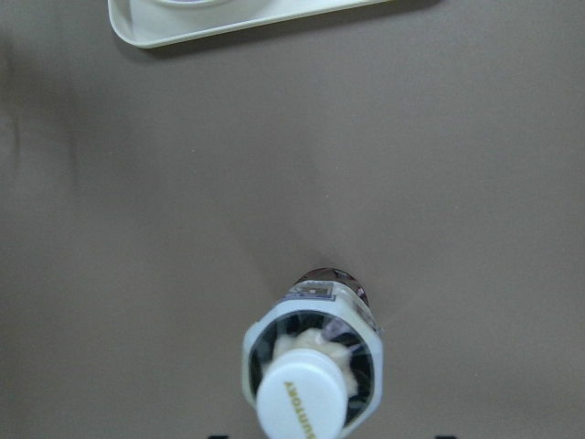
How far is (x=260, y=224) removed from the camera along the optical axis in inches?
13.97

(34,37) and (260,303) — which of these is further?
(34,37)

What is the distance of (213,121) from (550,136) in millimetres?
273

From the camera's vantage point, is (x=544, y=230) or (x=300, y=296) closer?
(x=300, y=296)

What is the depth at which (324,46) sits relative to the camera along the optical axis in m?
0.357

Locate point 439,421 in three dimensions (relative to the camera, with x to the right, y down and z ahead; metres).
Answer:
(0.113, 0.158, 0.328)

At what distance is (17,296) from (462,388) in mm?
387

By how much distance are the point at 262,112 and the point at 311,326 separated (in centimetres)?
23.9

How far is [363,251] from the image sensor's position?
34.3cm

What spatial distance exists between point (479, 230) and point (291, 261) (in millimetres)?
151

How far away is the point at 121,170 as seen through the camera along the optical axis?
14.71 inches

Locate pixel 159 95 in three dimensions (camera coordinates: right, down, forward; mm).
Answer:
(-118, -108, 373)

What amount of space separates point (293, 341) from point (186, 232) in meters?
0.227

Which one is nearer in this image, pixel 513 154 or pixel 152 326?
pixel 513 154

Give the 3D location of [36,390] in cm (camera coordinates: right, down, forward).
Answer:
(-22.7, 15.3, 37.2)

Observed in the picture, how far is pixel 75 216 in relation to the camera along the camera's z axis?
37.7 centimetres

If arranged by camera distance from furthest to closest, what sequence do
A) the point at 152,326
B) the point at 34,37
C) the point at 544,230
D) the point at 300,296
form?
the point at 34,37 → the point at 152,326 → the point at 544,230 → the point at 300,296

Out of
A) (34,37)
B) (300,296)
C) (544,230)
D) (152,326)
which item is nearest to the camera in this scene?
(300,296)

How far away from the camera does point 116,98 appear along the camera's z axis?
0.378 meters

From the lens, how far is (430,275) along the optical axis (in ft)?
1.099

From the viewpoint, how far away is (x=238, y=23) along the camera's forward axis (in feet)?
1.167

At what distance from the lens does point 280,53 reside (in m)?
0.361

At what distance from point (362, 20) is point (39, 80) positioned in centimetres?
29.7
